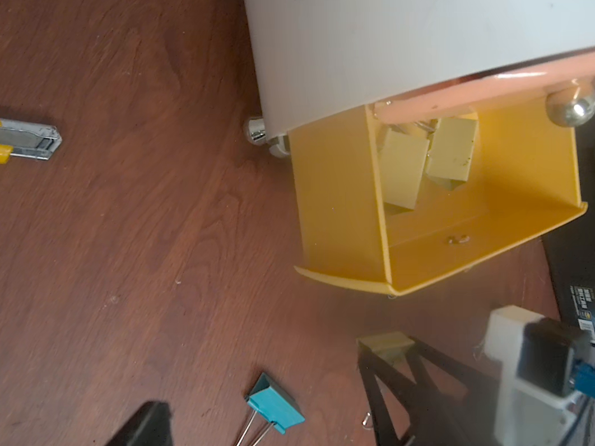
Robot, how far forward along the tool axis is the binder clip from your fingertips? Report lengths in centimeters. A rough figure will do. Answer: The binder clip: 15 cm.
Determine whether the binder clip is positioned to the right of the gripper in the frame. Answer yes or no. Answer: No
